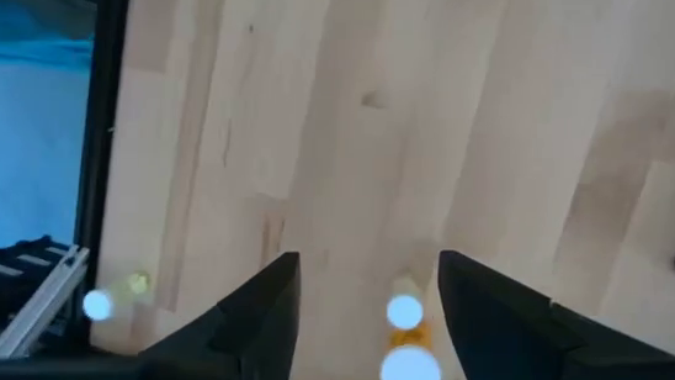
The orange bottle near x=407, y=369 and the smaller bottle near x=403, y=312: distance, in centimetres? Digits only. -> 4.2
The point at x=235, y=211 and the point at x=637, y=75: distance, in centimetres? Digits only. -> 35.6
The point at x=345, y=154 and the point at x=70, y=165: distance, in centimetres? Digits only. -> 125.8
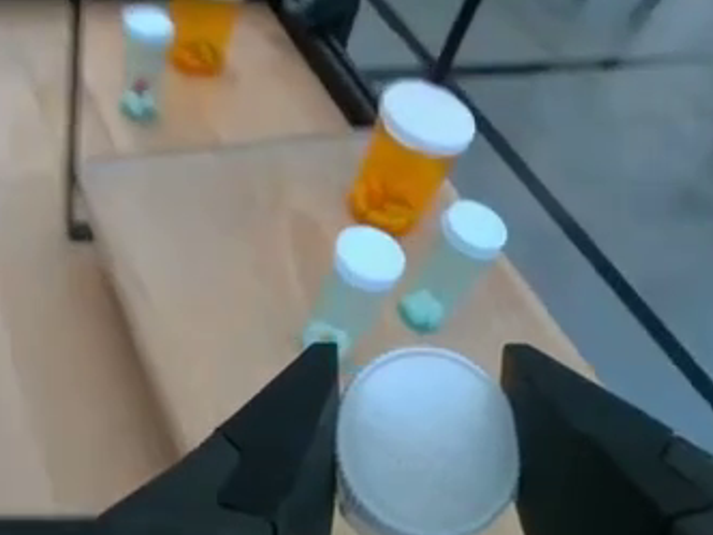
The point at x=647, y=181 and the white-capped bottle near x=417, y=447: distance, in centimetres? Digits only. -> 250.7
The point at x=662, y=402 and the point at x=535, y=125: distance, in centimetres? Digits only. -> 106.2
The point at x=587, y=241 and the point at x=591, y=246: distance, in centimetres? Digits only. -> 1.9
